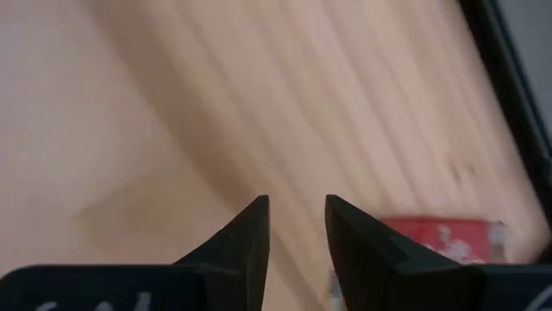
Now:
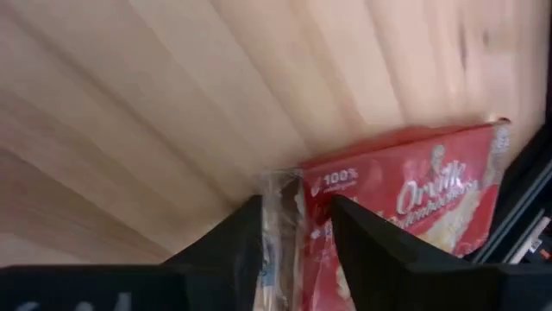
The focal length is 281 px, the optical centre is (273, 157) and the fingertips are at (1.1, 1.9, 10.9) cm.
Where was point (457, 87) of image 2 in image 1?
[456, 195]
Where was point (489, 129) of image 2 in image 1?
[485, 225]
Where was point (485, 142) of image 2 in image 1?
[482, 233]
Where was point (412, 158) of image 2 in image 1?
[425, 230]
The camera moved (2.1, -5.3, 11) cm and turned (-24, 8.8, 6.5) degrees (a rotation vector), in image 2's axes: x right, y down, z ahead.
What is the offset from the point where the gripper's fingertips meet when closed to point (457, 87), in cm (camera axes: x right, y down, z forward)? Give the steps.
Same point in image 1: (456, 195)
Lens distortion: small
Without the rotation = (456, 195) rotated by (24, -8.8, -6.5) degrees = (402, 58)
Shift in x = 402 - 457 = -55 px
Pixels from centre = 402 - 273 = 129 px
Depth = (focal length × move right - pixels from centre × move ahead) / shift = (281 × 2.1 - 129 × 11) / (-55) = (590.1 - 1419) / (-55) = -828.9 / (-55) = 15.1 cm
Right of the camera = (x - centre x) × depth / focal length = (457 - 273) × 15.1 / 281 = 9.9 cm
Down from the camera = (y - centre y) × depth / focal length = (87 - 157) × 15.1 / 281 = -3.8 cm
Offset = (right, down, depth) - fingertips = (9.9, -3.8, 15.1) - (1.1, 1.9, 10.9) = (8.8, -5.7, 4.2) cm
If I closed now, would that point be between the fingertips? no
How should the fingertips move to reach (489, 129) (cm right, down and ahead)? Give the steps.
Same point in image 1: (485, 225)
Lens distortion: small
Without the rotation = (485, 225) rotated by (24, -8.8, -6.5) degrees = (424, 85)
Shift in x = 424 - 489 = -65 px
Pixels from centre = 424 - 273 = 151 px
Depth = (focal length × move right - pixels from centre × move ahead) / shift = (281 × 2.1 - 151 × 11) / (-65) = (590.1 - 1661) / (-65) = -1070.9 / (-65) = 16.5 cm
Right of the camera = (x - centre x) × depth / focal length = (489 - 273) × 16.5 / 281 = 12.7 cm
Down from the camera = (y - centre y) × depth / focal length = (129 - 157) × 16.5 / 281 = -1.6 cm
Offset = (right, down, depth) - fingertips = (12.7, -1.6, 16.5) - (1.1, 1.9, 10.9) = (11.6, -3.5, 5.6) cm
If I closed now, would that point be between the fingertips? no
